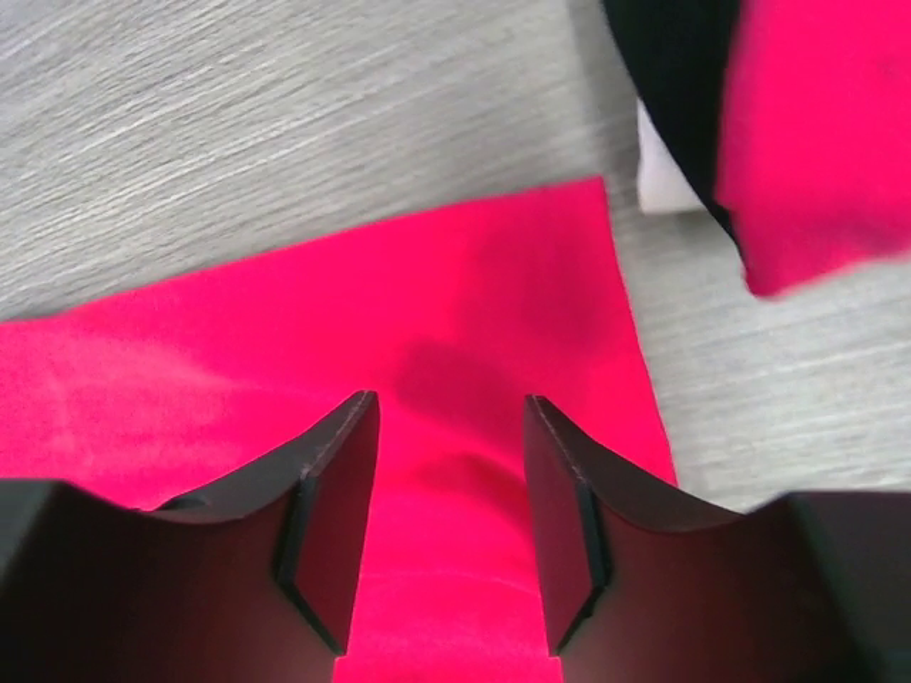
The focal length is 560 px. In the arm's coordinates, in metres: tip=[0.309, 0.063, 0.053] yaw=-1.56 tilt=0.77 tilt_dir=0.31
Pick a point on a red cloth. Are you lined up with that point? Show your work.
Red cloth: pixel (814, 162)
Where the gripper would land if lowered straight down: (481, 379)
Error right in the image: about 0.068 m
Error up in the image: about 0.053 m
Image right, in the arm's axes = (cos(yaw), sin(yaw)) = (cos(-1.56), sin(-1.56)) = (0.011, -1.000)
Image up, in the arm's axes = (-sin(yaw), cos(yaw)) = (1.000, 0.011)
Move = error right * image right + error up * image up = 0.068 * (0.011, -1.000) + 0.053 * (1.000, 0.011) = (0.054, -0.067) m
Goal = tip + move = (0.309, 0.063) + (0.054, -0.067) = (0.363, -0.004) m
Distance to move = sqrt(0.054^2 + (-0.067)^2) = 0.086 m
Lined up (within 0.02 m)? 0.086 >= 0.02, so no
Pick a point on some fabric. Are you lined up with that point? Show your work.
Fabric: pixel (665, 192)
Where the gripper would land if lowered straight down: (481, 379)
Error right in the image: about 0.054 m
Error up in the image: about 0.057 m
Image right, in the arm's axes = (cos(yaw), sin(yaw)) = (cos(-1.56), sin(-1.56)) = (0.011, -1.000)
Image up, in the arm's axes = (-sin(yaw), cos(yaw)) = (1.000, 0.011)
Move = error right * image right + error up * image up = 0.054 * (0.011, -1.000) + 0.057 * (1.000, 0.011) = (0.058, -0.053) m
Goal = tip + move = (0.309, 0.063) + (0.058, -0.053) = (0.367, 0.010) m
Distance to move = sqrt(0.058^2 + (-0.053)^2) = 0.079 m
Lined up (within 0.02 m)? 0.079 >= 0.02, so no
